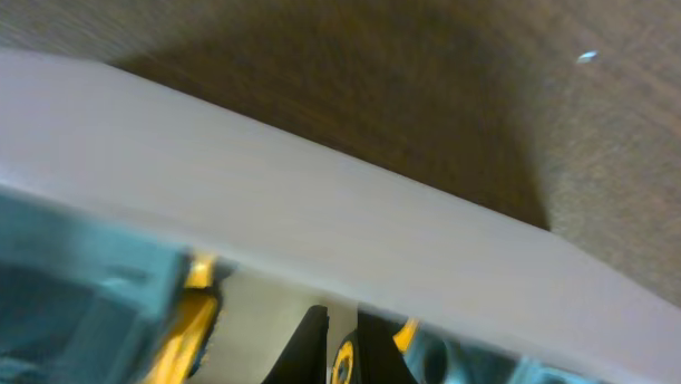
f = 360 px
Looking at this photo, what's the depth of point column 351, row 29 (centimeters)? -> Approx. 12.7 cm.
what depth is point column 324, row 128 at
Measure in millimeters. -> Approx. 135 mm.
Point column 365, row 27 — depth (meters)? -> Approx. 0.127 m.
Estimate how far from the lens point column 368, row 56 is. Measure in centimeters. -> Approx. 12.9 cm.
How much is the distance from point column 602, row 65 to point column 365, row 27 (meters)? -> Approx. 0.090 m.
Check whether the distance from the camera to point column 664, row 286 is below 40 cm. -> Yes.
